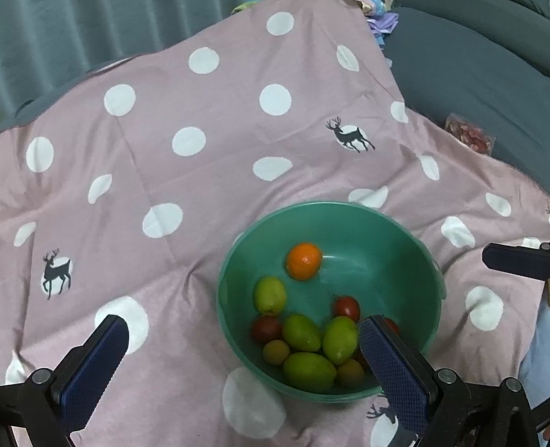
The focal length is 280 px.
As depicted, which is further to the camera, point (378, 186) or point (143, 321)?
point (378, 186)

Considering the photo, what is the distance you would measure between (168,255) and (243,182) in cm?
17.4

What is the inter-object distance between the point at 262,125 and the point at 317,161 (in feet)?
0.503

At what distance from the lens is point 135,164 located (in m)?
0.481

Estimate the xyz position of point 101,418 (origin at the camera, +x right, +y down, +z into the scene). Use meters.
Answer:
(-0.184, 0.213, 0.202)

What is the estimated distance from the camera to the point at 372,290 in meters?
0.307

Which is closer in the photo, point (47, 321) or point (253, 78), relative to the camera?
point (47, 321)

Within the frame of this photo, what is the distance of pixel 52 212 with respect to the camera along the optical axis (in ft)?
1.413

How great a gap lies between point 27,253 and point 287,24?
71.8cm

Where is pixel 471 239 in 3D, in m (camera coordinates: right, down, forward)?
(0.324, 0.021, 0.372)

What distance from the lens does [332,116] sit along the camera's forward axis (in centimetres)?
55.9

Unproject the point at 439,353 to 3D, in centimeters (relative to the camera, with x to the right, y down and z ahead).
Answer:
(18.7, 13.9, 24.4)

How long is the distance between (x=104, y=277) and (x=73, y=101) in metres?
0.382

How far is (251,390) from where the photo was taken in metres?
0.213

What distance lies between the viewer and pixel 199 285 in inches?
11.47

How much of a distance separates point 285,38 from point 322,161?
30.9cm

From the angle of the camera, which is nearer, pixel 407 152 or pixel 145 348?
pixel 145 348

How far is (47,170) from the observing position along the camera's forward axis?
0.415 metres

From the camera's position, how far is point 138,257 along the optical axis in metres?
0.354

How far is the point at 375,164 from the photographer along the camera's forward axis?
0.497m

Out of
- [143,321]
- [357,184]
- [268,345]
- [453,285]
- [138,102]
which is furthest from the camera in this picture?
[138,102]

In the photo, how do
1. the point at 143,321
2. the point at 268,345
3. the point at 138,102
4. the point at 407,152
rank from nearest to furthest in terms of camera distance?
the point at 268,345 → the point at 143,321 → the point at 138,102 → the point at 407,152

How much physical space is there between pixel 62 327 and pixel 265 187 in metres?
0.359
